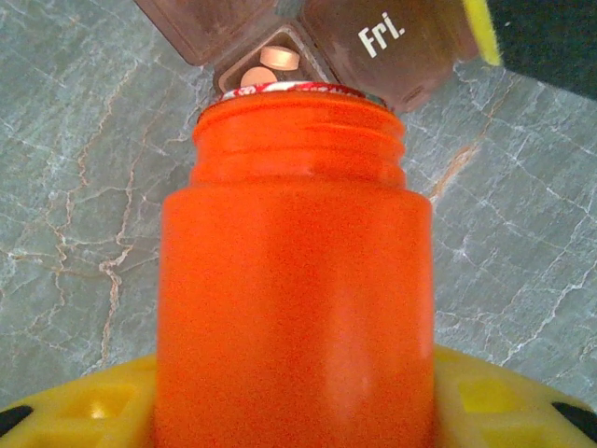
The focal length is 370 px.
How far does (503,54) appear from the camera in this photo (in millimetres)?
70

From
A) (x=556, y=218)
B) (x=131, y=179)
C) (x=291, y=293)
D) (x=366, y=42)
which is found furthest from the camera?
(x=556, y=218)

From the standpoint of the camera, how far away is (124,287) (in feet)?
0.427

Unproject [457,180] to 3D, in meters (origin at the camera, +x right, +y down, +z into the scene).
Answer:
(0.060, -0.016, 0.134)

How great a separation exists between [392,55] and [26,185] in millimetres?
116

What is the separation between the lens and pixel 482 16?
2.63 inches

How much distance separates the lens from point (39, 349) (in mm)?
133

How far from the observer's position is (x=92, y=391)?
0.219 ft

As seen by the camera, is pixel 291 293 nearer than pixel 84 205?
Yes

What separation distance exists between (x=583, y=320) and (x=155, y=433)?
0.618 ft

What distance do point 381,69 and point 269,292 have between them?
0.071 meters

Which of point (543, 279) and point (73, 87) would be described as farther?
point (543, 279)

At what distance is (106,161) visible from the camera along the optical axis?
0.115 metres

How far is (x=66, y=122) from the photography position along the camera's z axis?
0.110 meters

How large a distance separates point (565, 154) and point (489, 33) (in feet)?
0.314

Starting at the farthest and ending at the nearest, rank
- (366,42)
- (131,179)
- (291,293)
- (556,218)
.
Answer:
(556,218)
(131,179)
(366,42)
(291,293)

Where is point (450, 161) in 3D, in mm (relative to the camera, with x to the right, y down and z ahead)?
(56, -23, 132)

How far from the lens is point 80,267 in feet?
0.411

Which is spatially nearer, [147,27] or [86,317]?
[147,27]

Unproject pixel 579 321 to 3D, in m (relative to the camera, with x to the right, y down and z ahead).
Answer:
(0.131, 0.044, 0.167)

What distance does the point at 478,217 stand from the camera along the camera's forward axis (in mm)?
141

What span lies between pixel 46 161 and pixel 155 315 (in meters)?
0.063
